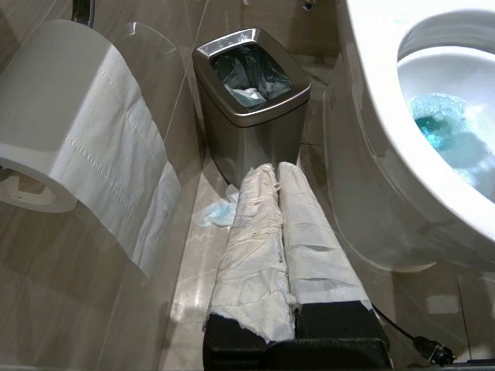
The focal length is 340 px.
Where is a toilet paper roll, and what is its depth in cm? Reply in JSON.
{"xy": [59, 125], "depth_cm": 18.4}
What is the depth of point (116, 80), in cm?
22.3
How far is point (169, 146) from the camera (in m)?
0.639
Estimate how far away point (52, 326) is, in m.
0.340
